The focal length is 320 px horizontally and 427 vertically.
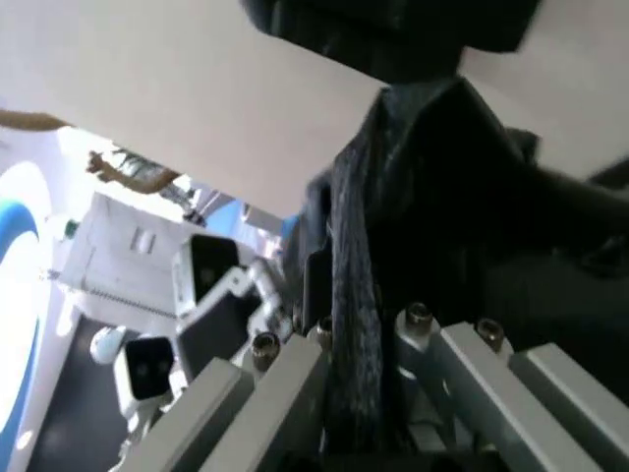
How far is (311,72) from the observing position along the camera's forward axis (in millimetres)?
484

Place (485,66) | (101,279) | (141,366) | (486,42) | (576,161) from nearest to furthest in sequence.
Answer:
(141,366) < (486,42) < (485,66) < (576,161) < (101,279)

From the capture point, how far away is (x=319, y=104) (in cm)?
52.9

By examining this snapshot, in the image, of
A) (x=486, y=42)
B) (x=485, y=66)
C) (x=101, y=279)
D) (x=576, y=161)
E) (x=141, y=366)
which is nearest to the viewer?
(x=141, y=366)

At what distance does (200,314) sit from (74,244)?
4.196ft

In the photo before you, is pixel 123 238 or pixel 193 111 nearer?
pixel 193 111

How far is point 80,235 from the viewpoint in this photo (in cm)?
116.5

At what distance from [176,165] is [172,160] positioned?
1.4cm

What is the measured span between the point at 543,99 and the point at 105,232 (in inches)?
52.98

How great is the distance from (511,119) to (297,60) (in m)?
0.336

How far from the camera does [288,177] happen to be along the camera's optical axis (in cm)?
69.5

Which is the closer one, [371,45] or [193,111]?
[371,45]

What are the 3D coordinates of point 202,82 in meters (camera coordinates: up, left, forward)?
(0.196, 0.182, 0.529)

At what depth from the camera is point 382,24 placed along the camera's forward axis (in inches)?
13.25

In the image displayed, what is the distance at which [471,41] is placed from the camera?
0.324 m

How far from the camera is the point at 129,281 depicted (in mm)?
1186

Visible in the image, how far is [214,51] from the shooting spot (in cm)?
48.1

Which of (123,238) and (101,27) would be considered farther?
(123,238)

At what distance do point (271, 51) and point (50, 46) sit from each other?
37.4 cm

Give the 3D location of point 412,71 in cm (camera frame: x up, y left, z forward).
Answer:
(15.1, -12.0, 38.1)

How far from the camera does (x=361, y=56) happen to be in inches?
14.56

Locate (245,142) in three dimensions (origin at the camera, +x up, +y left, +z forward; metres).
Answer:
(0.144, 0.132, 0.630)

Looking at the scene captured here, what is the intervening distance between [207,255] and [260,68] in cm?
34.8
